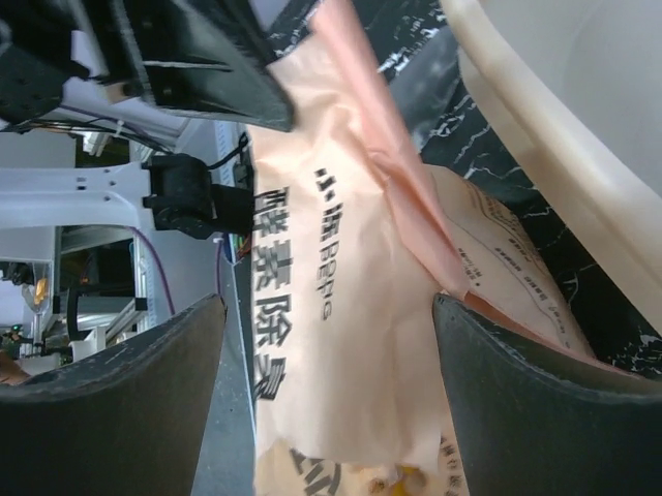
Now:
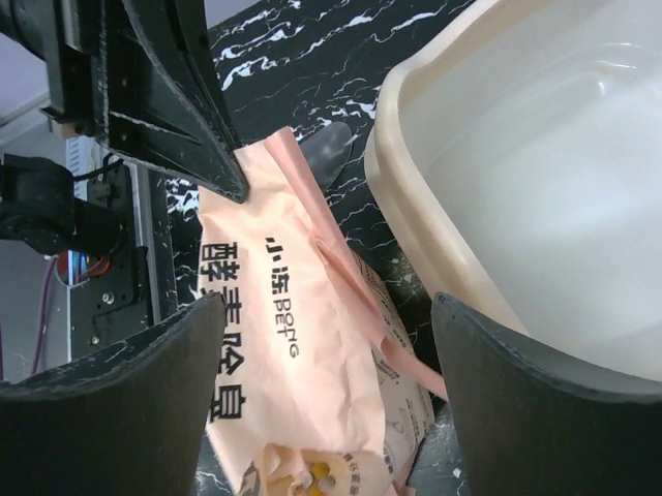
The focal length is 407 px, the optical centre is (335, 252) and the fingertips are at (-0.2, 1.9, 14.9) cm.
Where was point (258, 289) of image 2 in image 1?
[309, 238]
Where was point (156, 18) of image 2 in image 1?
out of view
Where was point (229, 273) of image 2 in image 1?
[279, 224]
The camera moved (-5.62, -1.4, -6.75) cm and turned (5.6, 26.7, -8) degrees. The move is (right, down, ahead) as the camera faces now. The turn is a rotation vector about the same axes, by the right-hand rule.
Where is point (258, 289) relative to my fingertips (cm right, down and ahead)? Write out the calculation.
Same point in image 1: (309, 238)
Lens distortion: small
Without the rotation = (309, 238) rotated by (-5.6, -26.7, 8) degrees = (97, 260)
Parallax in x = 97 − 258 = -161 px
Pixels from centre = 97 − 335 = -238 px
Depth = (focal length × move right − pixels from centre × move ahead) / parallax = (407 × (-5.62) − (-238) × (-6.75)) / (-161) = (-2287.34 − 1606.5) / (-161) = -3893.84 / (-161) = 24.2 cm
Right of the camera = (x − centre x) × depth / focal length = (258 − 335) × 24.2 / 407 = -4.6 cm
Down from the camera = (y − centre y) × depth / focal length = (289 − 252) × 24.2 / 407 = 2.2 cm
From the fingertips = (right, down, depth) − fingertips = (-4.6, 2.2, 24.2) − (-0.2, 1.9, 14.9) = (-4.4, 0.3, 9.3) cm
Between the fingers? no
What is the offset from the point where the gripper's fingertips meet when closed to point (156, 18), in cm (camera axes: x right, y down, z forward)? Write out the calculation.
Same point in image 1: out of view, so can't triangulate
Estimated depth ≈ 18.4 cm
Right of the camera ≈ -8.2 cm
Down from the camera ≈ -10.8 cm
From the fingertips = (right, down, depth) − fingertips = (-8.2, -10.8, 18.4) − (-0.2, 1.9, 14.9) = (-8.0, -12.7, 3.5) cm
Between the fingers? no
